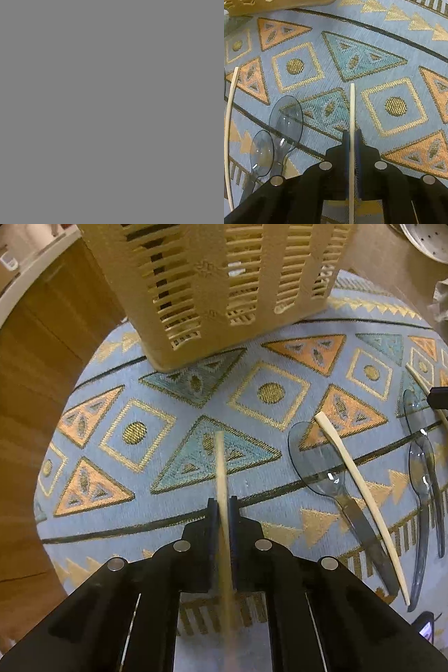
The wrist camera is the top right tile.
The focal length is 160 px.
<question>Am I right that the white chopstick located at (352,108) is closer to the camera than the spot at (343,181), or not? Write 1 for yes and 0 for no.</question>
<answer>0</answer>
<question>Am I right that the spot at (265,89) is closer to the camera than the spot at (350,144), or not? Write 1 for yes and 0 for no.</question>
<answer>0</answer>
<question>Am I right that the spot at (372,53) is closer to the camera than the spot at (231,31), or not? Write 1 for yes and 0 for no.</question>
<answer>1</answer>
